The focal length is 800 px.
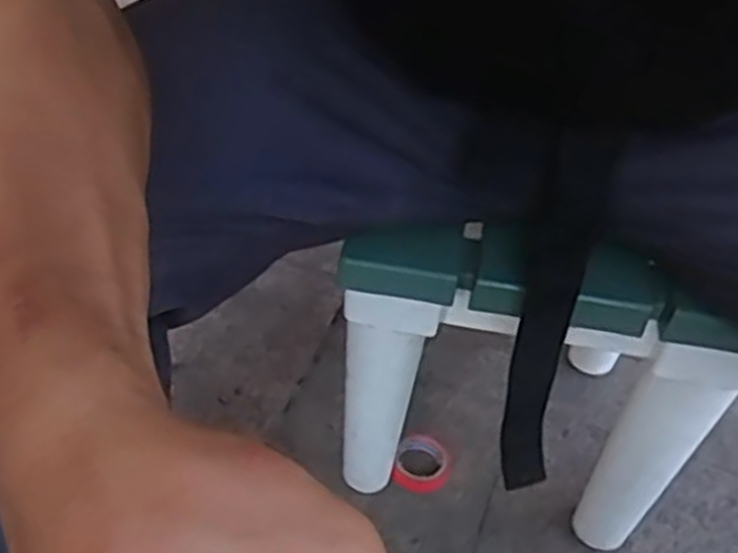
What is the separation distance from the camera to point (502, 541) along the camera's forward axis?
0.70m

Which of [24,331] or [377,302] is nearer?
[24,331]

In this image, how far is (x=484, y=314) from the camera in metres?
0.52

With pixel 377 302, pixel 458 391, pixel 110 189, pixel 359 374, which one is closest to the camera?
pixel 110 189

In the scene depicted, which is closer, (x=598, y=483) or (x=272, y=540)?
(x=272, y=540)

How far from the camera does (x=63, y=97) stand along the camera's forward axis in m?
0.22

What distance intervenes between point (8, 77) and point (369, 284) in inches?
12.96

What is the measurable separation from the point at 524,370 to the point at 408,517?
0.24 m

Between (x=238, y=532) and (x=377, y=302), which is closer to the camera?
(x=238, y=532)

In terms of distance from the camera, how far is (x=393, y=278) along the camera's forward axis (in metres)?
0.51

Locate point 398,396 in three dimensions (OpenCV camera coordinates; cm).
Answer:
(2.0, 9.0, 60.5)

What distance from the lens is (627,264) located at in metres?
0.53

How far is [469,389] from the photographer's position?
81.9 centimetres

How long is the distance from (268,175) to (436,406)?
48.4cm

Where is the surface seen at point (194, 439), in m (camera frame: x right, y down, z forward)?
(-0.035, 0.033, 0.157)

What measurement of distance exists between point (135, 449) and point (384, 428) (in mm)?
503

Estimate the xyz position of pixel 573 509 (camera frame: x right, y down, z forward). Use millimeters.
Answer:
(172, 202, 724)

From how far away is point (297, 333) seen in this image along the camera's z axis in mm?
836

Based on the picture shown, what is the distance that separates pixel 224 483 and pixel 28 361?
49mm

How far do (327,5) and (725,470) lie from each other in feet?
1.98

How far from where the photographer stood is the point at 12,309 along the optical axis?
0.17 m

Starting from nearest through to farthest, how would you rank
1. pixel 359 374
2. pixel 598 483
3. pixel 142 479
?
1. pixel 142 479
2. pixel 359 374
3. pixel 598 483

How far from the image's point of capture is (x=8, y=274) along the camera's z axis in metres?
0.17
